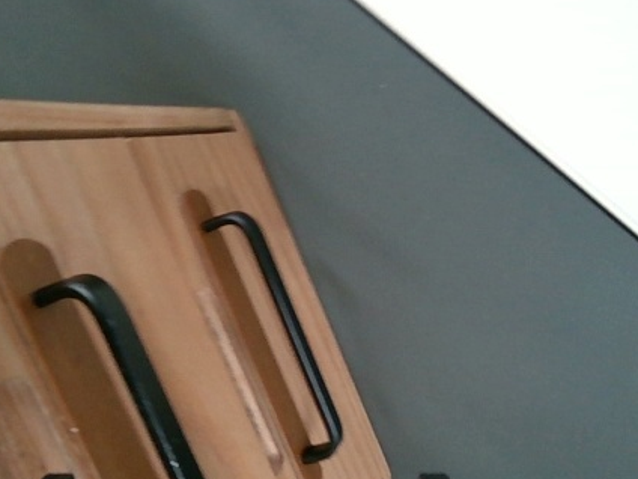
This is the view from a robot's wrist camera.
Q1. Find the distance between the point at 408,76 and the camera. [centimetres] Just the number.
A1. 43

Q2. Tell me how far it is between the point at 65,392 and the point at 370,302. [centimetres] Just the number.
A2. 30

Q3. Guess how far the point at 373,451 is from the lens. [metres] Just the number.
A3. 0.48

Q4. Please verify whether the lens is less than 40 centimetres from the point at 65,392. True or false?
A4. true

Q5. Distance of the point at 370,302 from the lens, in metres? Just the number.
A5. 0.48

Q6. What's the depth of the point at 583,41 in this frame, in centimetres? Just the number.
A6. 39

